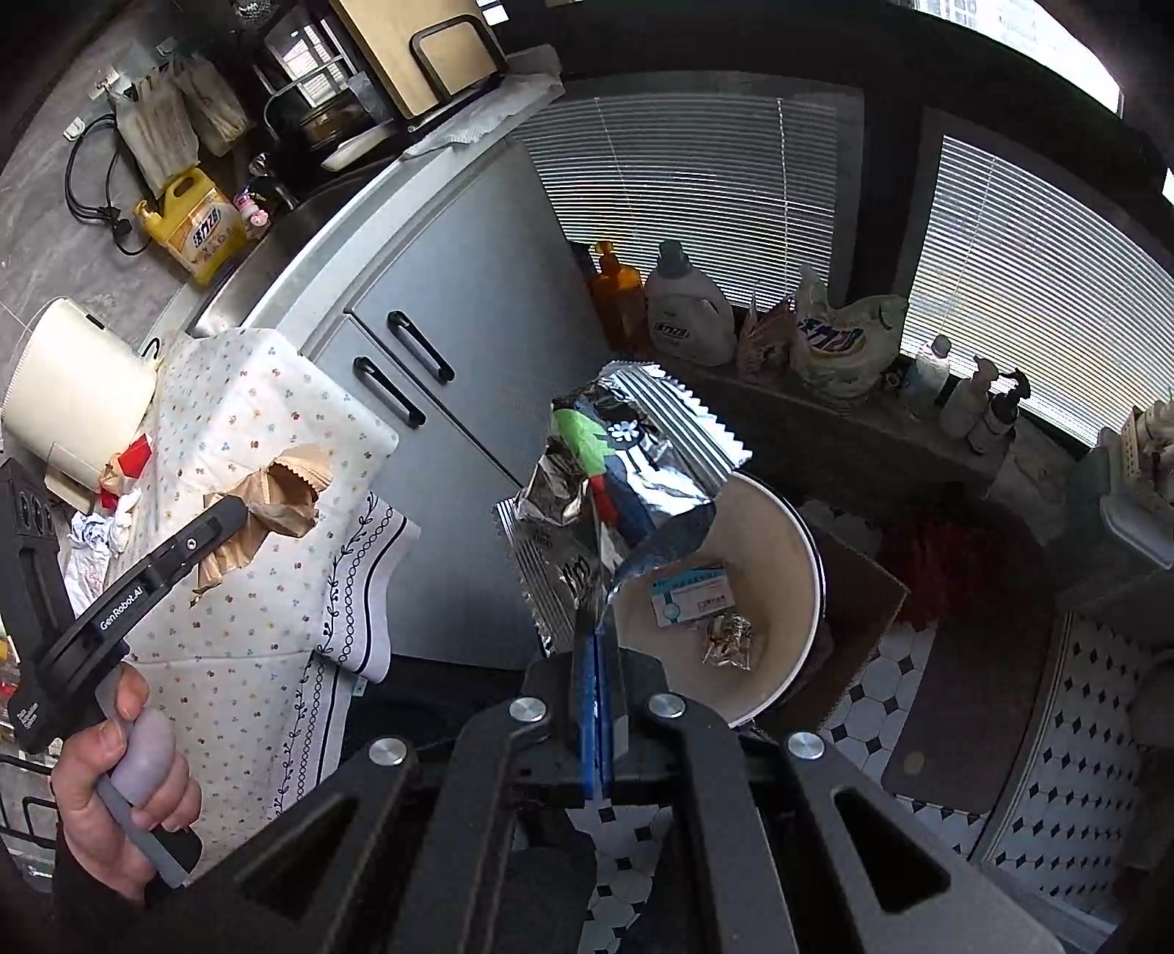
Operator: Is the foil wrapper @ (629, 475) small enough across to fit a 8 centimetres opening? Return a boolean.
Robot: True
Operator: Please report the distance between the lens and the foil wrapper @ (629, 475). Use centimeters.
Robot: About 10.0 centimetres.
